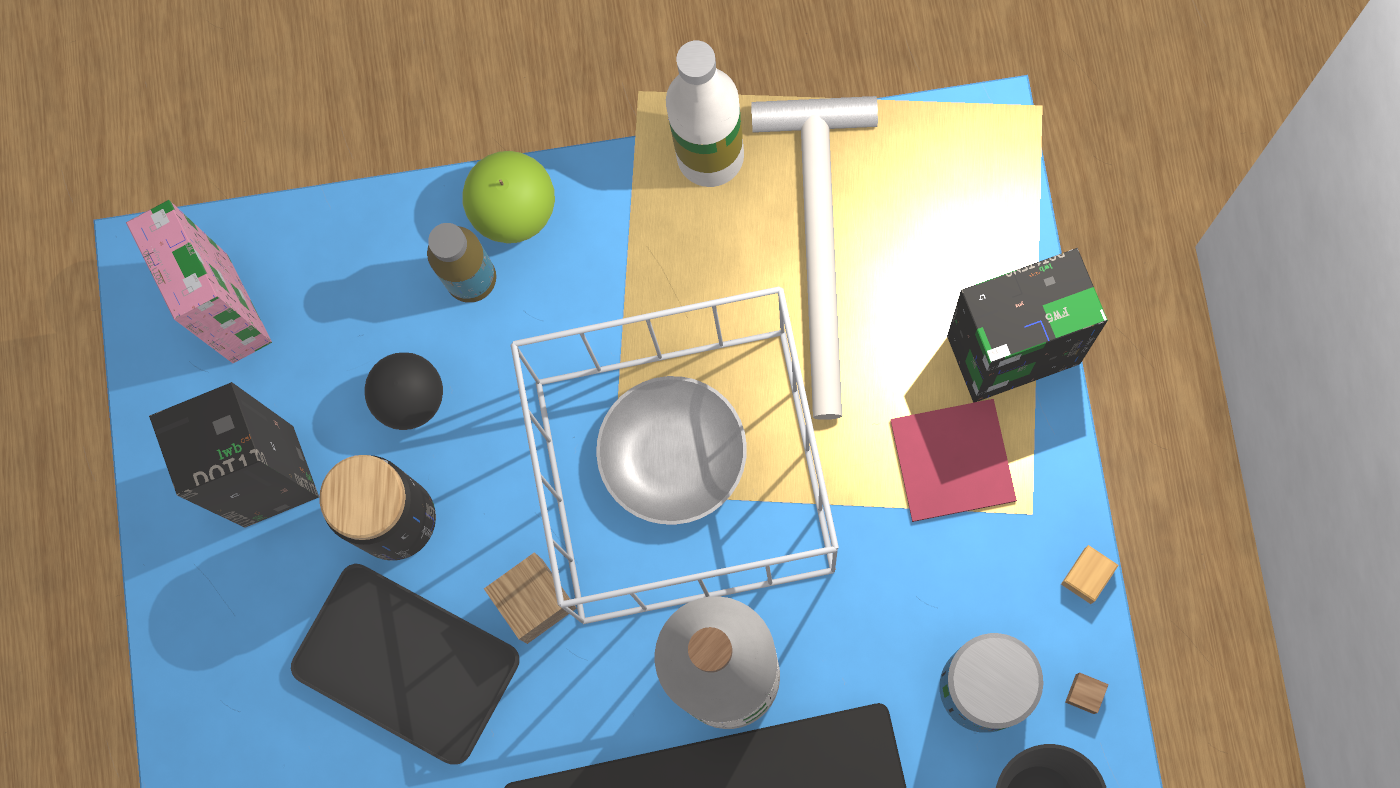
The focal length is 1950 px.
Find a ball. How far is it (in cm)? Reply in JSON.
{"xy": [403, 391], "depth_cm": 163.9}
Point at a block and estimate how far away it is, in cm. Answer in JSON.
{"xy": [528, 598], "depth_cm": 161.2}
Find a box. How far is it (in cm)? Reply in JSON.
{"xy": [233, 456], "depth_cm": 151.0}
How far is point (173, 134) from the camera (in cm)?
257.7
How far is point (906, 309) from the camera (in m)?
1.696
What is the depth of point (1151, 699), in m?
2.363
